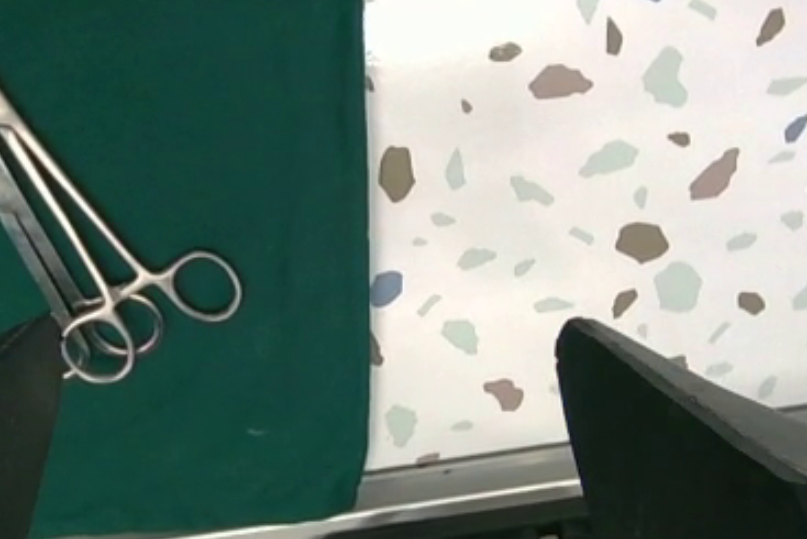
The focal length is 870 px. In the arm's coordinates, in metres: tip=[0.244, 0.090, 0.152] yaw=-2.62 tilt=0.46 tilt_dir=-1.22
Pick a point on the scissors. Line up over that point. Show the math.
Scissors: pixel (95, 331)
Spot straight below the gripper: (275, 110)
Gap right in the image ≈ -0.066 m
Gap up in the image ≈ -0.080 m
Image right, in the arm's axes = (cos(yaw), sin(yaw)) = (cos(-2.62), sin(-2.62)) = (-0.867, -0.498)
Image up, in the arm's axes = (-sin(yaw), cos(yaw)) = (0.498, -0.867)
Move = gap right * image right + gap up * image up = -0.066 * (-0.867, -0.498) + (-0.080) * (0.498, -0.867) = (0.017, 0.102) m
Target = tip + move = (0.244, 0.090) + (0.017, 0.102) = (0.261, 0.192) m
Distance to move = sqrt(0.017^2 + 0.102^2) = 0.103 m
Lined up to begin with (within 0.02 m)? 0.103 >= 0.02, so no
